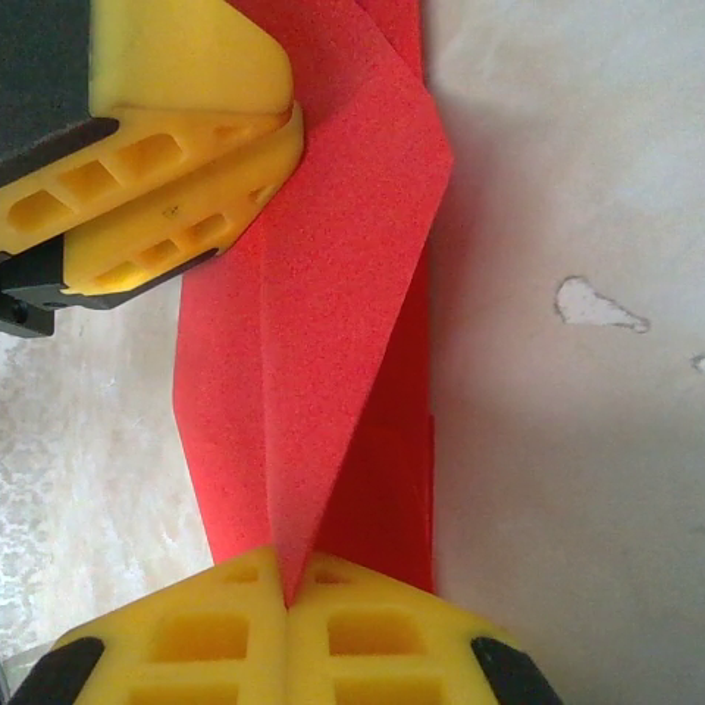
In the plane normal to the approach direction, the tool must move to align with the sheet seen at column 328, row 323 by 0.3 inches right and 1.3 inches up.
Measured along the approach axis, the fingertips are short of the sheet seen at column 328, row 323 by 1.0 inches.
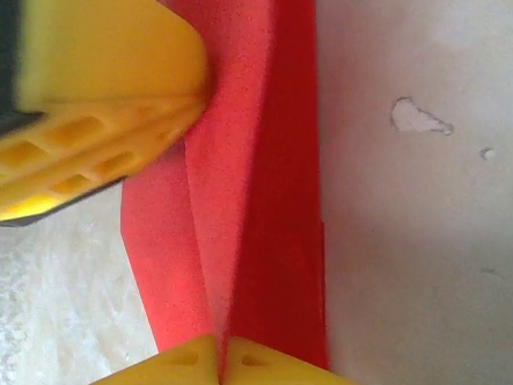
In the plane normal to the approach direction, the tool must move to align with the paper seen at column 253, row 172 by 0.3 inches right and 1.3 inches up.
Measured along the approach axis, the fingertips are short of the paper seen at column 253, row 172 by 0.8 inches.
